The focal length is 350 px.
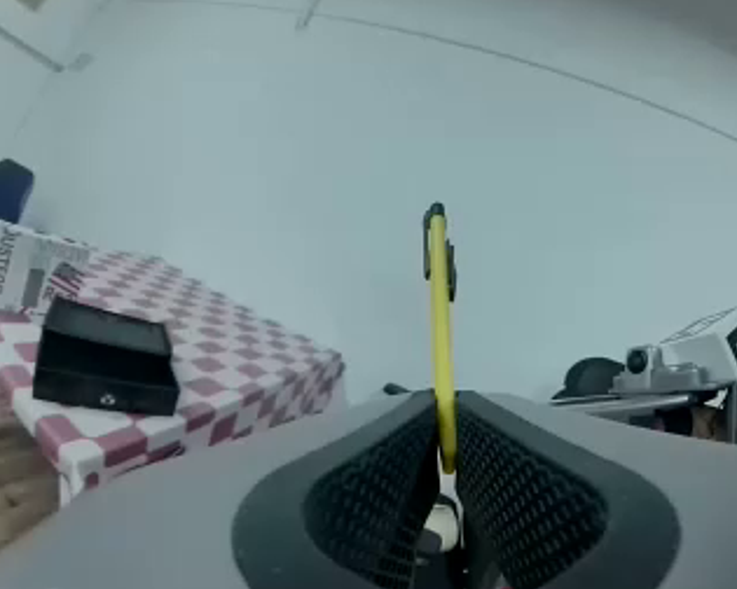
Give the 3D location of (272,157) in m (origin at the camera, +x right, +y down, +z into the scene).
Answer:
(-0.430, -0.571, 1.452)

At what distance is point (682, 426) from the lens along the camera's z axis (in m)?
0.154

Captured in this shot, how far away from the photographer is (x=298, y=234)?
1411 mm

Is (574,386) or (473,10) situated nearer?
(574,386)

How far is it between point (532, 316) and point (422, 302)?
15.35 inches

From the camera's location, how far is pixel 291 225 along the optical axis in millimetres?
1421

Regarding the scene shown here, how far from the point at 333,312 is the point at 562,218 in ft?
2.996

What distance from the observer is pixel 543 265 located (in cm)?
112.2

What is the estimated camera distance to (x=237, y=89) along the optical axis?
5.004ft

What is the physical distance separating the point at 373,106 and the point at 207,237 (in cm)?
92.8

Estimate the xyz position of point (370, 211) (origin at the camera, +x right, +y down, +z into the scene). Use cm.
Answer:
(0.4, -31.1, 131.5)

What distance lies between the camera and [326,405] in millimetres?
1337

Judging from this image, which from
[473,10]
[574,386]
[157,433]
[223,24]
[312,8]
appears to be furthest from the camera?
[223,24]

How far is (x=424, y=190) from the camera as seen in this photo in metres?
1.249

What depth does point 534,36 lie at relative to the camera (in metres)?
1.080

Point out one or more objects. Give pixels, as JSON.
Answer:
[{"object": "pen-like stick", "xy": [438, 340]}]

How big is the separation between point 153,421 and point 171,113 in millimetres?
1713

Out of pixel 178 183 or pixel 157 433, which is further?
pixel 178 183
